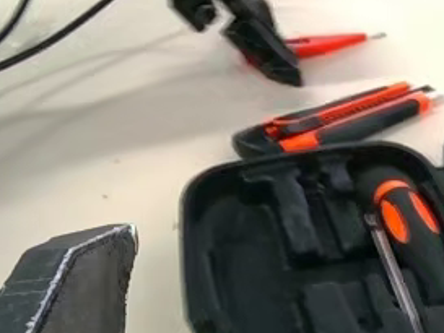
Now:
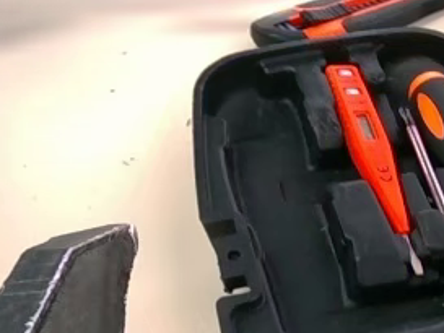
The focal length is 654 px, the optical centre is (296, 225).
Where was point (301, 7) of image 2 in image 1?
[278, 120]
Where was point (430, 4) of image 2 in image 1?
[392, 116]
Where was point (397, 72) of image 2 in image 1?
[364, 180]
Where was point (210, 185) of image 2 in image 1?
[195, 288]
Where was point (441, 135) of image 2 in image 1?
[403, 239]
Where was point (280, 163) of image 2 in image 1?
[259, 264]
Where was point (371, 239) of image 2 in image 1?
out of view
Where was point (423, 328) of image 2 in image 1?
out of view
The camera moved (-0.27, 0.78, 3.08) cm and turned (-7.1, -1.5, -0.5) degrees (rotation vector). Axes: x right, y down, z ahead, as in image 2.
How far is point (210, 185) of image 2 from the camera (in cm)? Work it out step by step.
In image 1: (195, 288)
Lens distortion: small
With the camera's turn undone = (195, 288) rotated by (7.1, 1.5, 0.5) degrees = (213, 206)
Parallax in y = 206 - 185 = 21 px
Pixels from centre = 206 - 225 = -19 px
Depth = (focal length * move down - pixels from centre * move ahead) / parallax = (654 * 0.78 - (-19) * 3.08) / 21 = (510.12 - (-58.52)) / 21 = 568.64 / 21 = 27.1 cm
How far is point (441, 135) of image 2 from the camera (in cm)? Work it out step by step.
In image 1: (403, 239)
Lens distortion: small
With the camera's turn undone = (403, 239) rotated by (7.1, 1.5, 0.5) degrees = (421, 159)
Parallax in y = 159 - 135 = 24 px
Pixels from centre = 159 - 225 = -66 px
Depth = (focal length * move down - pixels from centre * move ahead) / parallax = (654 * 0.78 - (-66) * 3.08) / 24 = (510.12 - (-203.28)) / 24 = 713.4 / 24 = 29.7 cm
